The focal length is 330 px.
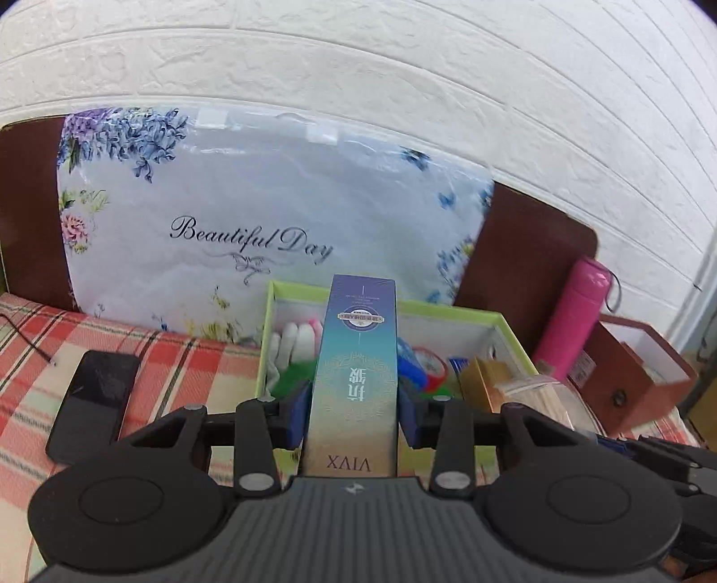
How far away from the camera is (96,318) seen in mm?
331

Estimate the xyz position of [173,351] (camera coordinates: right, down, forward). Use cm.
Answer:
(-20.1, 5.3, 33.0)

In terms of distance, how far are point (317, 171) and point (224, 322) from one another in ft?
0.656

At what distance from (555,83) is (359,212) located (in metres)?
0.288

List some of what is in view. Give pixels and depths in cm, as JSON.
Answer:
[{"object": "plaid cloth", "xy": [179, 363], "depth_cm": 31.7}, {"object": "long blue box", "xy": [356, 372], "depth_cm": 13.9}, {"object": "green box", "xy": [503, 327], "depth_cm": 37.2}, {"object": "phone", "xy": [96, 396], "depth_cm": 23.8}]

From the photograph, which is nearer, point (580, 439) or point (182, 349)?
point (580, 439)

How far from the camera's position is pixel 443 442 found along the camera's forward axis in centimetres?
7.8

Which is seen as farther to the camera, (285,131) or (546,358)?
(546,358)

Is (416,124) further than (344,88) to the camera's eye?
Yes

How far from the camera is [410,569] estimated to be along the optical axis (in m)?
0.039

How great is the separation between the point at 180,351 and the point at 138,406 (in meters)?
0.090

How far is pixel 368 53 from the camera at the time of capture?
25.3cm

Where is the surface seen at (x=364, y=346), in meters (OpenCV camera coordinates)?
(0.005, 0.019, 0.150)

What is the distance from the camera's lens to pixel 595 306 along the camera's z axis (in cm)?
34.8

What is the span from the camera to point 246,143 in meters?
0.268

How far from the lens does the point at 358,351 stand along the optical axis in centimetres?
14.7

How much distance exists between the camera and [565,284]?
387mm

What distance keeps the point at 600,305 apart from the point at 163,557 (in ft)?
1.558
